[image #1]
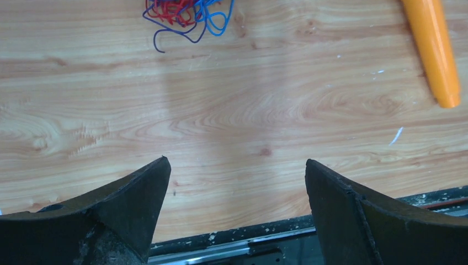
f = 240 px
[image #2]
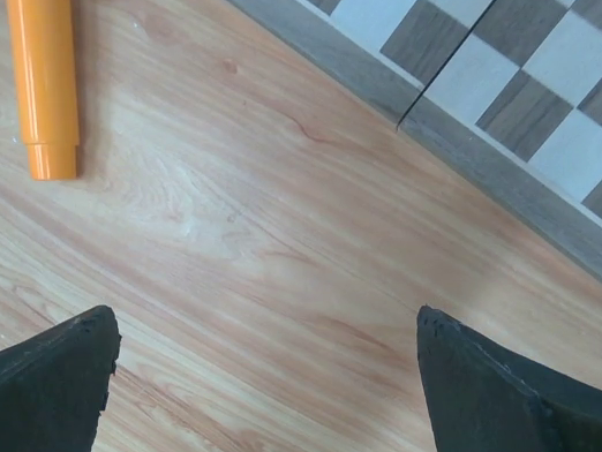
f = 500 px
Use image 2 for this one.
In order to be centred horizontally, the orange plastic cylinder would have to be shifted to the right.
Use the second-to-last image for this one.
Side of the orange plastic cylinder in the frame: right.
